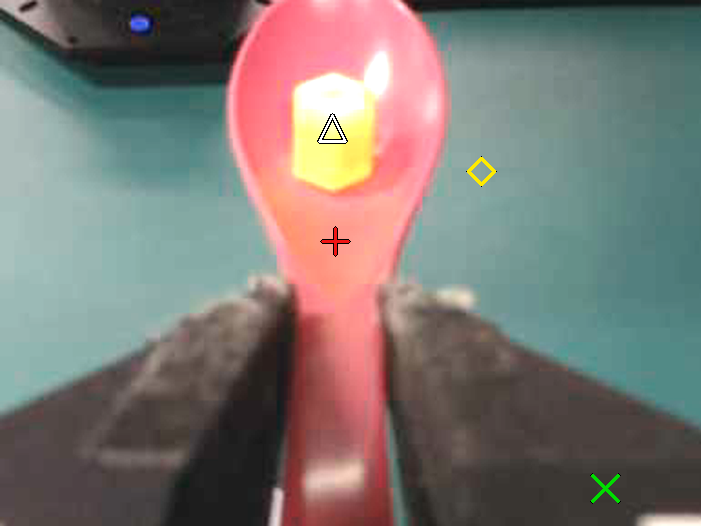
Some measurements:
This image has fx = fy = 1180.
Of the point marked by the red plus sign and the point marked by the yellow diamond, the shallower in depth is the point marked by the red plus sign.
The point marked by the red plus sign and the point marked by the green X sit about 10.5 centimetres from each other.
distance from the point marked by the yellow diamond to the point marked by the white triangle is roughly 41.0 centimetres
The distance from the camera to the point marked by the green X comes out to 8.1 centimetres.
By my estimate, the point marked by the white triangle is 19.1 centimetres from the camera.
